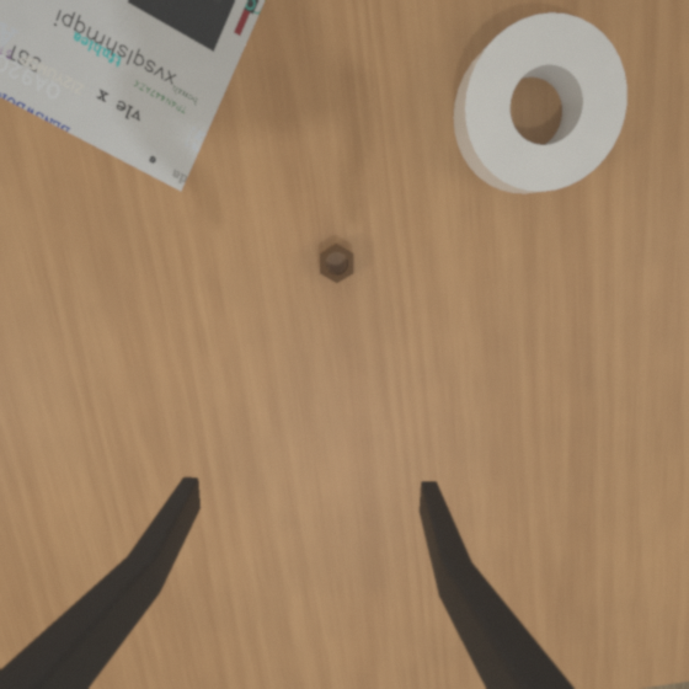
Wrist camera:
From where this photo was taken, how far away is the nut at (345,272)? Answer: roughly 0.242m
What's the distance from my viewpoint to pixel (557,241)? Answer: roughly 0.253m
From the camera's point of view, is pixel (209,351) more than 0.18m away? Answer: yes
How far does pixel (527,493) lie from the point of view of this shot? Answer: roughly 0.285m
